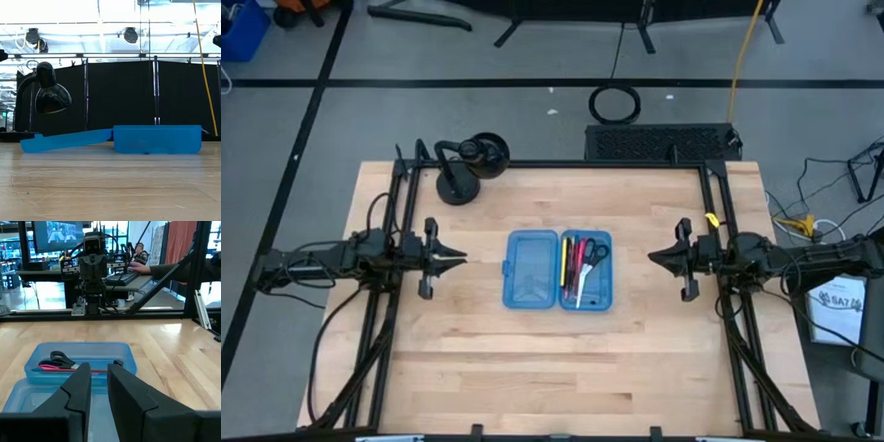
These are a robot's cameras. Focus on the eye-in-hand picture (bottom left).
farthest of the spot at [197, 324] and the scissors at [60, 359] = spot at [197, 324]
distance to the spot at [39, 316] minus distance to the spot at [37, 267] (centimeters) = -43
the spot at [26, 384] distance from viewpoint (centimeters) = 34
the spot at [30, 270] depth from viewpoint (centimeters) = 121
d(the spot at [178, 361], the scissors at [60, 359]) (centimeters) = 28
